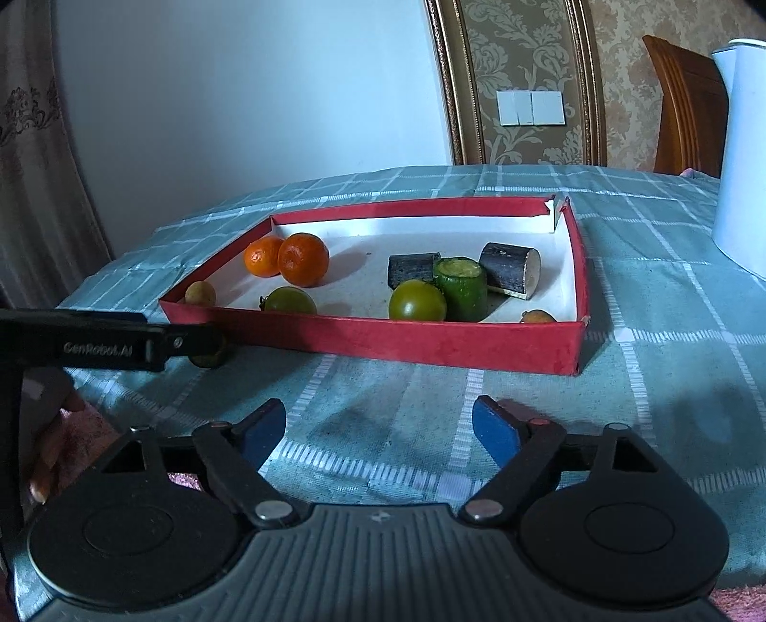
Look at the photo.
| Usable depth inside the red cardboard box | 1.3 inches |
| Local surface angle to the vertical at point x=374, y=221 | 21° |
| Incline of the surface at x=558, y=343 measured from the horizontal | 88° |
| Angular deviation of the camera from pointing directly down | 57° |
